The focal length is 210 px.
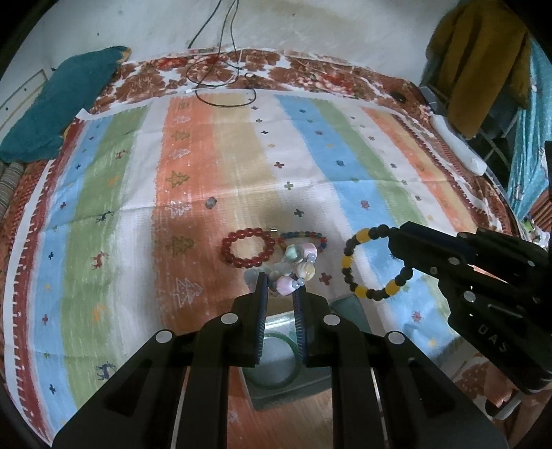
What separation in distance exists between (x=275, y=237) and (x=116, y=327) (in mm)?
263

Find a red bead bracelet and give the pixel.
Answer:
[247,247]

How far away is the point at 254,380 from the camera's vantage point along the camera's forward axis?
0.199m

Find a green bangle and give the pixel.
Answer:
[276, 363]

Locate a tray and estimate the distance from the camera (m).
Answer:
(293, 390), 0.198 m

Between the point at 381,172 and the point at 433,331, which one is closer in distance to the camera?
the point at 433,331

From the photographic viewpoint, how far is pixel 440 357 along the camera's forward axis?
23.6cm

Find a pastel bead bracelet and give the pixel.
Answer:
(297, 266)

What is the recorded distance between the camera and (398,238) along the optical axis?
12.2 centimetres

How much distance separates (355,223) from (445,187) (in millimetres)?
451

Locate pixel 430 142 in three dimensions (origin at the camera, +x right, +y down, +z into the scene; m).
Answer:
(0.660, -0.374, 0.699)

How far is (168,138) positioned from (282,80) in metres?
0.504

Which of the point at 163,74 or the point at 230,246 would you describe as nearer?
the point at 230,246

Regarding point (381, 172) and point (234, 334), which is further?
point (381, 172)

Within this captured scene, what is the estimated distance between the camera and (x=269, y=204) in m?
0.344

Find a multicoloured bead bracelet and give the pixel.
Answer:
[306,234]

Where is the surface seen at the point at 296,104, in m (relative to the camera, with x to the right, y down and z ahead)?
(0.051, -0.369, 0.560)

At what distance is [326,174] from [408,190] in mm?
230

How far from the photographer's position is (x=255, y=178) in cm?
36.6

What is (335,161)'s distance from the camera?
0.439 metres

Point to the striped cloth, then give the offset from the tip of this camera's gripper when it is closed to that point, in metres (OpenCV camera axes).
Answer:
(114,180), offset (-0.312, -0.125, 0.174)

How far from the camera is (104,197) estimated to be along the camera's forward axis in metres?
0.283

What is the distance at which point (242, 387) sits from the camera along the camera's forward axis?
190 millimetres
